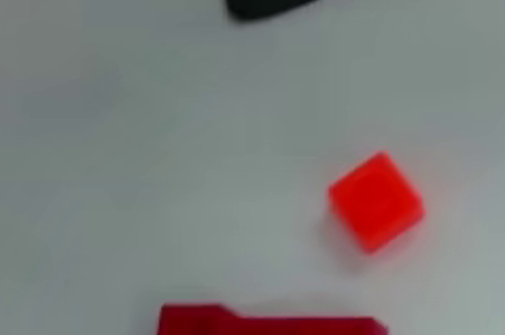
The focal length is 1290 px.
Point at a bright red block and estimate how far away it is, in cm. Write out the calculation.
Location: (376, 202)
Edges: (353, 170), (398, 234)
Size in the image = √((398 - 353)² + (234 - 170)²) = 78 px
True size ≈ 1.7 cm
Distance = focal length × true size / size in the image = 1290 × 1.7 / 78 = 28.1 cm
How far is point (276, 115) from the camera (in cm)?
29.8
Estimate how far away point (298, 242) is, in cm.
28.8
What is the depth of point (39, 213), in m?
0.302
